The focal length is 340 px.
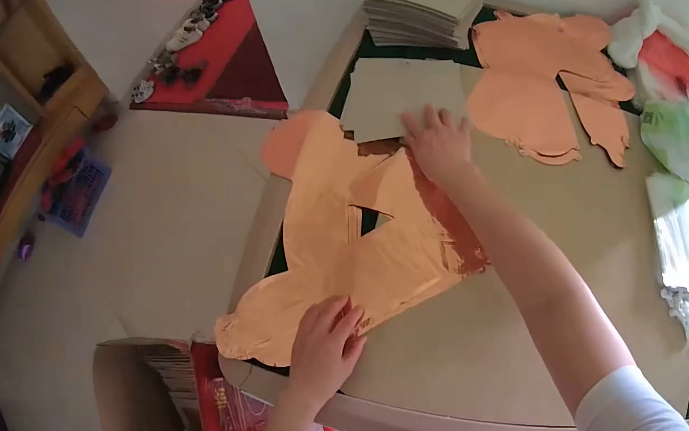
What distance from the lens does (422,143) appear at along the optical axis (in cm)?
46.9

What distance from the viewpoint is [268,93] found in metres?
1.62

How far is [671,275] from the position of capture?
1.167ft

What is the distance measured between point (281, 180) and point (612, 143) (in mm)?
592

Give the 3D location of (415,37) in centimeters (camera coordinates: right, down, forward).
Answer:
(12.7, -35.1, 60.3)

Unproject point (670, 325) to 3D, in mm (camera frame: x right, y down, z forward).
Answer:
(519, 189, 347)

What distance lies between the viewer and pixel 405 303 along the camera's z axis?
45.0 centimetres

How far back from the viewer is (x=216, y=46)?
1.94 meters

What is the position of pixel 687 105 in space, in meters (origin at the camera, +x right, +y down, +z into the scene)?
(0.599, -0.205, 0.356)

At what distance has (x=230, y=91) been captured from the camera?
65.42 inches

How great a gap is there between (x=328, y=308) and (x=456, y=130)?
0.31 meters

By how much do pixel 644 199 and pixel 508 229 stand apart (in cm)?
36.6

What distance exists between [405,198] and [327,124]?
186 mm

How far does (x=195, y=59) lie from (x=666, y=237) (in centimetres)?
237.9

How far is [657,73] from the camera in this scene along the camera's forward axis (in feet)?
1.59

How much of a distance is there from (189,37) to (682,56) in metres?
2.56

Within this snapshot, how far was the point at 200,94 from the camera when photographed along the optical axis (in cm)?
170.7

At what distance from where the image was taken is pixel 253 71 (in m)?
1.72
